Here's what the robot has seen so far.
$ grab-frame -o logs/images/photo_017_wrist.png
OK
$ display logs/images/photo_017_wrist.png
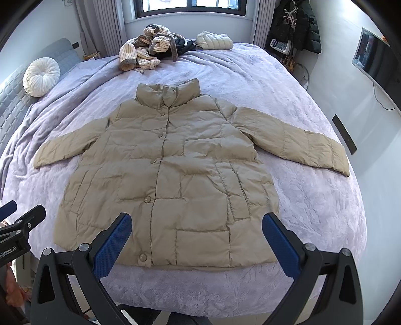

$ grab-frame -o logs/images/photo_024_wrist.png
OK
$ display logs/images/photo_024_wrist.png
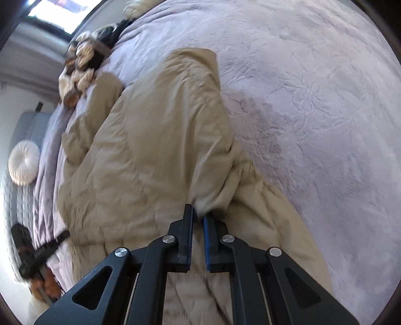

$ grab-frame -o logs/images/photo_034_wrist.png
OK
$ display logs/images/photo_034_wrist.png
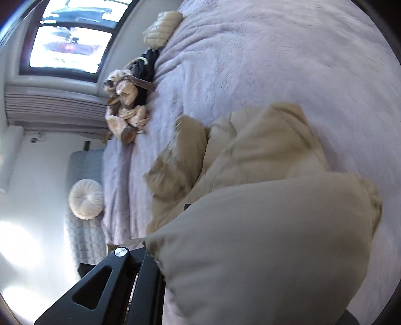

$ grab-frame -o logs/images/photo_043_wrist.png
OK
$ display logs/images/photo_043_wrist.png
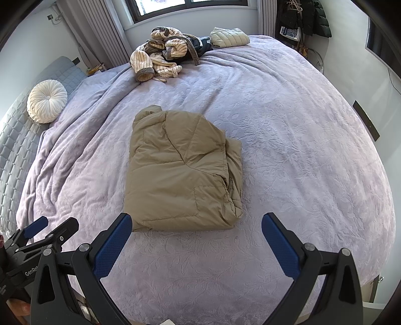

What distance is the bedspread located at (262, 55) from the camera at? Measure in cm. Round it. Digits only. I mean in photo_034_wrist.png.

24

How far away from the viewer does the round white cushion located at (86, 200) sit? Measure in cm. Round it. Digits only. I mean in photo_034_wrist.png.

108

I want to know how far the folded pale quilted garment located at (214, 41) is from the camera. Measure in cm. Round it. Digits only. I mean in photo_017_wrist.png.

86

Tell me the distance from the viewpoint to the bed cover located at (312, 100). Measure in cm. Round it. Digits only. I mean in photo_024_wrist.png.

11

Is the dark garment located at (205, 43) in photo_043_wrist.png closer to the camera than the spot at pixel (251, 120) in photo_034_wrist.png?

No.

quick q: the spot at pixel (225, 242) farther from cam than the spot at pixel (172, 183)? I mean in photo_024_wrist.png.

No.

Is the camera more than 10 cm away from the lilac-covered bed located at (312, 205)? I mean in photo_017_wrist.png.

Yes.

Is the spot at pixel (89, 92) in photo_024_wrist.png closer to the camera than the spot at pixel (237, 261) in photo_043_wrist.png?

No.

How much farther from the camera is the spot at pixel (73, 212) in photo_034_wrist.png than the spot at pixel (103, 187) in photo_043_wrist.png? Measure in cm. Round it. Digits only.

60

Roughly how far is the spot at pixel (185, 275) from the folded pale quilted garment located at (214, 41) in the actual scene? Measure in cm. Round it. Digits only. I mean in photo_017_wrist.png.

133

